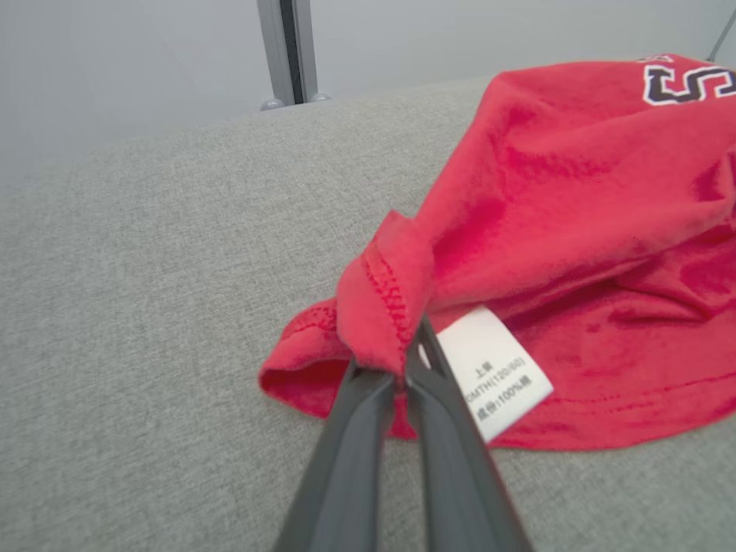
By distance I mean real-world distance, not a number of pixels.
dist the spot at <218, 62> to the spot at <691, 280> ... 0.607m.
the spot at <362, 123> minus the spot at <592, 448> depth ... 0.163m.
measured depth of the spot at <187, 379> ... 0.134m.
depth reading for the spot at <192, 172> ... 0.230m.
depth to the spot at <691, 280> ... 0.141m.
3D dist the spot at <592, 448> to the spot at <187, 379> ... 0.139m.
